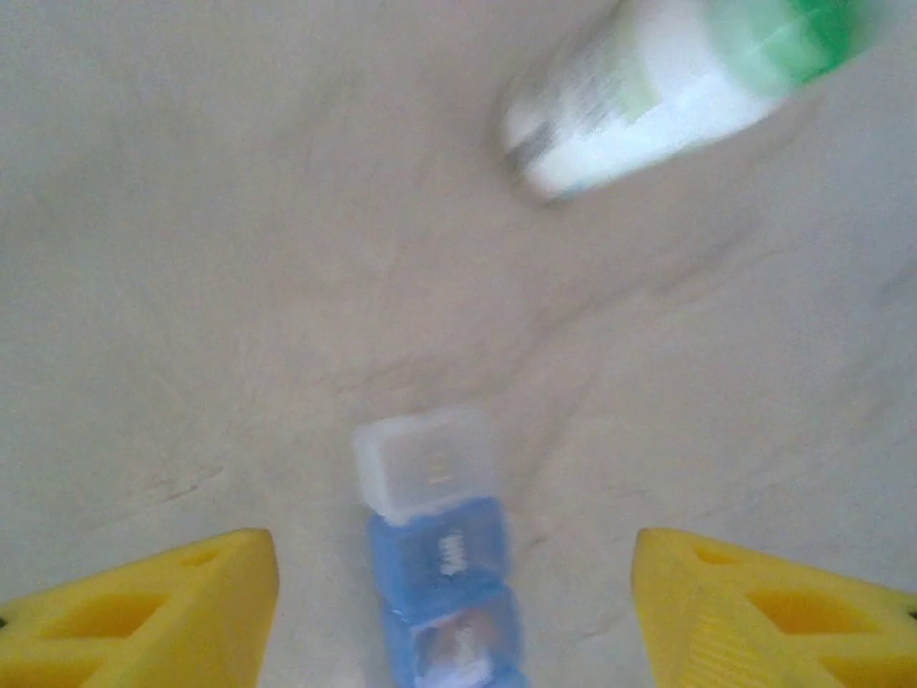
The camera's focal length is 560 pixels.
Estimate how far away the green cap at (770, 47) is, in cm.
13.0
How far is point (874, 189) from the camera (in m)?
0.34
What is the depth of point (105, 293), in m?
0.15
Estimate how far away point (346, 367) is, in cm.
17.8
